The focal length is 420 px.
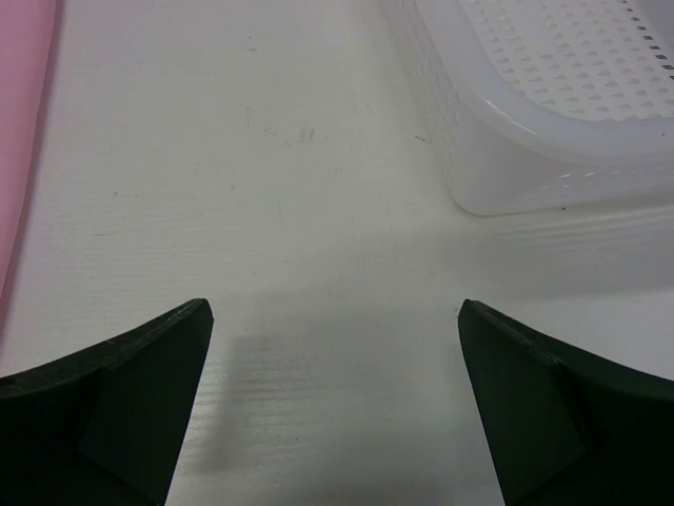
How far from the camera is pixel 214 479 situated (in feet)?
0.527

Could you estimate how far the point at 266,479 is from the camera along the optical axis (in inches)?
6.36

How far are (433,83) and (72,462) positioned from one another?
206mm

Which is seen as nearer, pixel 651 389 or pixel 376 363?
pixel 651 389

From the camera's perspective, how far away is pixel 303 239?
0.683ft

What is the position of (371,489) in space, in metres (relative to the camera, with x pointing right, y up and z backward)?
(0.015, -0.094, -0.162)

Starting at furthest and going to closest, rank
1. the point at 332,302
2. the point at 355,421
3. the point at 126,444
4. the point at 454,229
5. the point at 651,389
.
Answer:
1. the point at 454,229
2. the point at 332,302
3. the point at 355,421
4. the point at 126,444
5. the point at 651,389

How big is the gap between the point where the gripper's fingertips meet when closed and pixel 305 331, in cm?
4.4

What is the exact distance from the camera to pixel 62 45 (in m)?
0.255

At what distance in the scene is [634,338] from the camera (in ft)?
0.639

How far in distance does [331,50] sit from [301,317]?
0.181 metres

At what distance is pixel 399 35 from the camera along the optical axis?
0.255m

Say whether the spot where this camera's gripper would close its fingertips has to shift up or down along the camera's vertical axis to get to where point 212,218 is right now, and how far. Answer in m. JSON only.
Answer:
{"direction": "up", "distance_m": 0.037}

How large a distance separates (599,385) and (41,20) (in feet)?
1.111

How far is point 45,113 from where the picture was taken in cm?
23.2

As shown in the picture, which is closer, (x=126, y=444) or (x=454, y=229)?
(x=126, y=444)

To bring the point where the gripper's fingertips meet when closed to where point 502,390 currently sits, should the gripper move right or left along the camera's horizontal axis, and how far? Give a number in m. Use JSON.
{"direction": "right", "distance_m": 0.045}

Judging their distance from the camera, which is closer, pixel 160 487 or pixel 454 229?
pixel 160 487

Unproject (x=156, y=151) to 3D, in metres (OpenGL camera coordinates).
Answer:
(-0.097, 0.055, -0.226)

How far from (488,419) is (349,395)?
0.069m

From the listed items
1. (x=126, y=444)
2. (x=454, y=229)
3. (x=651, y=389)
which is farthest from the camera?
(x=454, y=229)

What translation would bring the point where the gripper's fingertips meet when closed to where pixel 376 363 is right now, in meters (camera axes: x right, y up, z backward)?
(0.019, -0.029, -0.035)

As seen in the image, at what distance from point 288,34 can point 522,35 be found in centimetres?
16.2

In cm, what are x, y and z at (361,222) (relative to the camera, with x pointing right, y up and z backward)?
(1.5, 1.5, -21.4)

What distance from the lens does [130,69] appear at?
251 millimetres

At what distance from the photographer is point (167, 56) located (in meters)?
0.258

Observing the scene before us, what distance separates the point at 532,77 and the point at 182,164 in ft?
0.735
